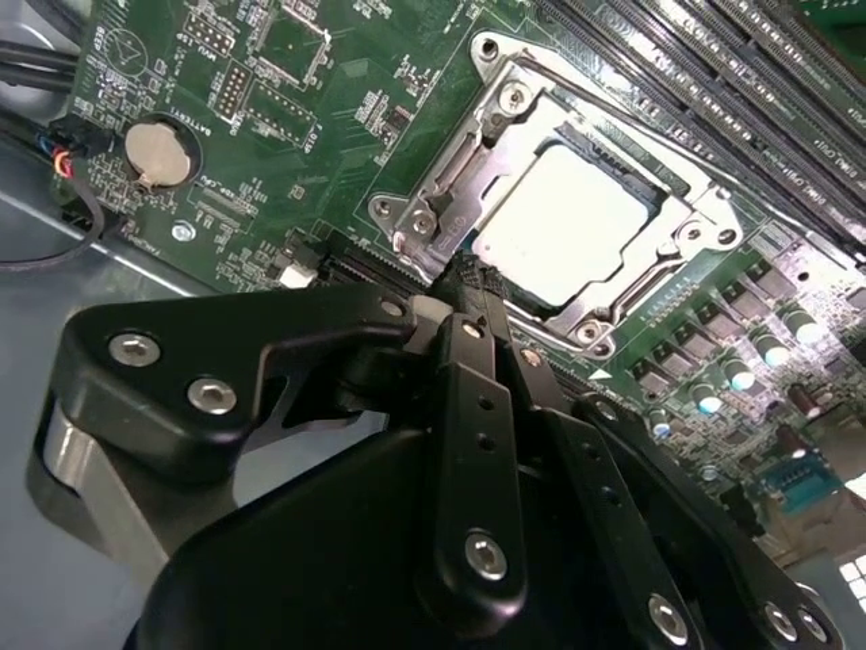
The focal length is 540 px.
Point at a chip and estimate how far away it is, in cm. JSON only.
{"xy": [562, 224], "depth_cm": 16.2}
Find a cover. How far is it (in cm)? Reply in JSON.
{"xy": [468, 183], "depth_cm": 15.8}
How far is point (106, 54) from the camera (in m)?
0.15
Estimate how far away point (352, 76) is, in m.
0.15
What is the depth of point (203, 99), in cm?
15.7
